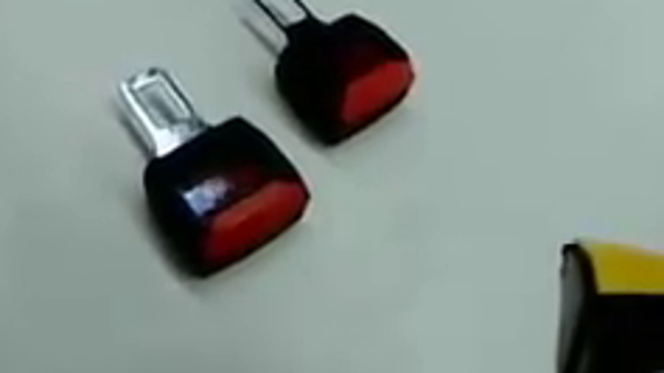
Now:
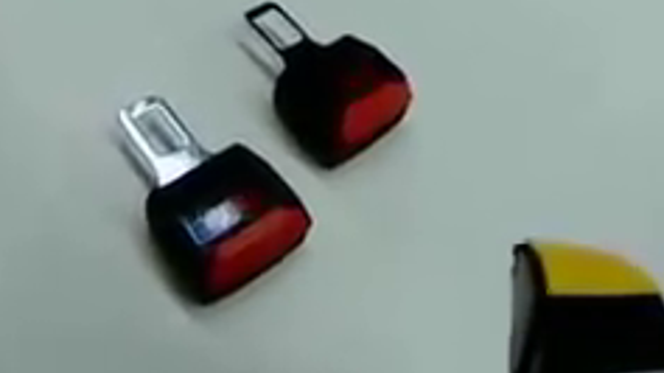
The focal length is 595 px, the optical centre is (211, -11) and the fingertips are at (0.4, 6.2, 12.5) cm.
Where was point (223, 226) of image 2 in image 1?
[221, 198]
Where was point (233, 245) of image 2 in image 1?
[231, 217]
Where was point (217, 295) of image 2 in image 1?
[214, 269]
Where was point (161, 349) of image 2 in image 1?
[158, 325]
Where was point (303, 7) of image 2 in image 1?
out of view
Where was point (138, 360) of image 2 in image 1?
[135, 336]
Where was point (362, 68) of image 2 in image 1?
[365, 46]
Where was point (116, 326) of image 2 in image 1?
[113, 301]
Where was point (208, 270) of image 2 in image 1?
[205, 243]
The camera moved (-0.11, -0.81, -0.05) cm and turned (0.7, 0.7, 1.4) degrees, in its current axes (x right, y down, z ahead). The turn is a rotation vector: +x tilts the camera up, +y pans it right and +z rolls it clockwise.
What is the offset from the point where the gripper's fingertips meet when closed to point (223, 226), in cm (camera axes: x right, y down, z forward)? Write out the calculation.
In image 1: (221, 198)
Lens distortion: too large to triangulate
Depth by eye ~ 19.6 cm
Right of the camera ~ 0.4 cm
Down from the camera ~ 8.2 cm
From the fingertips = (right, down, depth) - fingertips = (0.4, 8.2, 19.6) - (0.4, 6.2, 12.5) = (0.0, 2.0, 7.1) cm
Between the fingers? no
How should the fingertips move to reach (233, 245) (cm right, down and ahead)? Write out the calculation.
In image 1: (231, 217)
Lens distortion: too large to triangulate
Depth by eye ~ 19.2 cm
Right of the camera ~ 0.8 cm
Down from the camera ~ 8.8 cm
From the fingertips = (right, down, depth) - fingertips = (0.8, 8.8, 19.2) - (0.4, 6.2, 12.5) = (0.4, 2.6, 6.7) cm
Between the fingers? no
